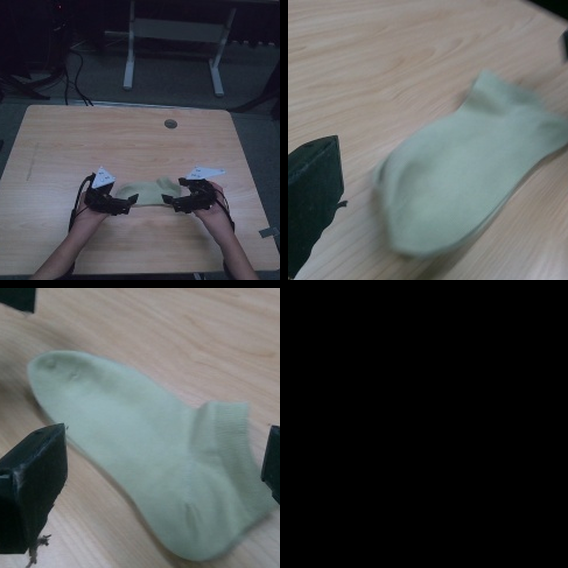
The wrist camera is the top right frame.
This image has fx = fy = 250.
### I'm about to grab the sock at pixel [466, 175]. How wide is it in mm? Just the number.
76

### Estimate depth: the sock at pixel [466, 175]. Measure in mm. Just the number.
181

